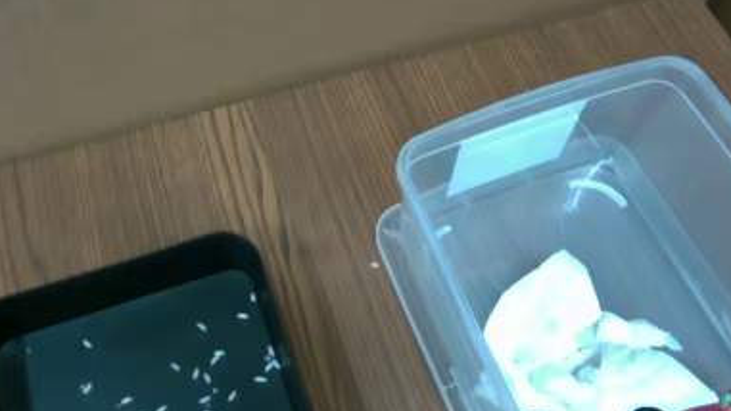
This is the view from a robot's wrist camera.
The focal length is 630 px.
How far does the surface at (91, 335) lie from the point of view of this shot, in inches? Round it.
The surface at (91, 335) sits about 15in away.

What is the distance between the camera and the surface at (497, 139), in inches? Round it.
I'd estimate 15in.

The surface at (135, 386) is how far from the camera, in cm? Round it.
Close to 37cm.

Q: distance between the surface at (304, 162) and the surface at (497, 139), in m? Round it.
approx 0.14m

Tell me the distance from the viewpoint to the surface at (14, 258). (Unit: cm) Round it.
Estimated at 40cm.

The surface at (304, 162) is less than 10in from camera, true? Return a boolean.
False

